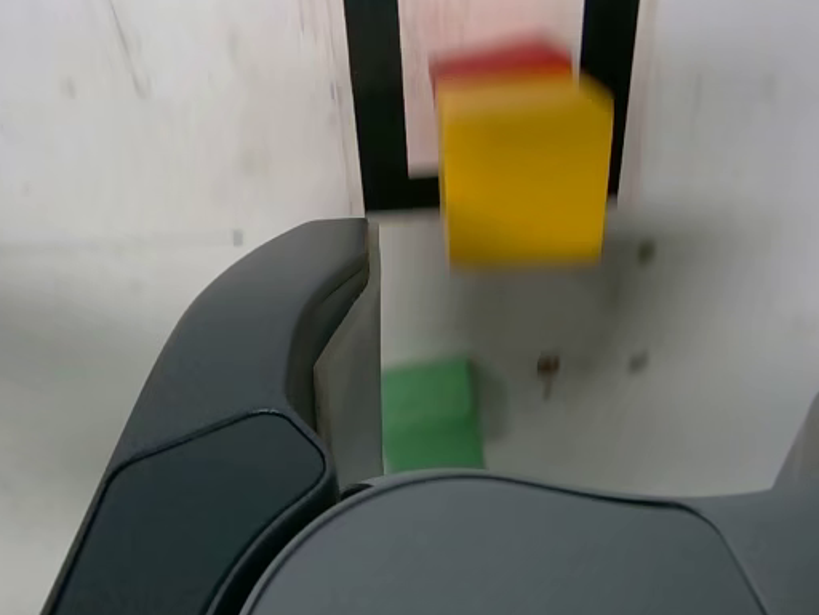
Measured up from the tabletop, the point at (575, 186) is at 0.078 m.
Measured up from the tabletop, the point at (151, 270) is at 0.000 m.
